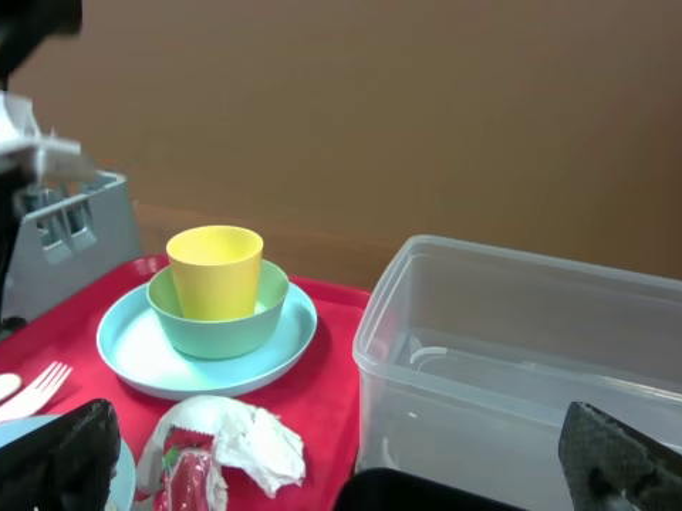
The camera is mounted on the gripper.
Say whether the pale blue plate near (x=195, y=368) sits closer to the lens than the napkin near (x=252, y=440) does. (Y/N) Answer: N
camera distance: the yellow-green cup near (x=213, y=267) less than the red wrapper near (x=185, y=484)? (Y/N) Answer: N
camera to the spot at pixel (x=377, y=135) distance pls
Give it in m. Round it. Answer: The camera is 0.59 m from the spot at pixel (x=377, y=135).
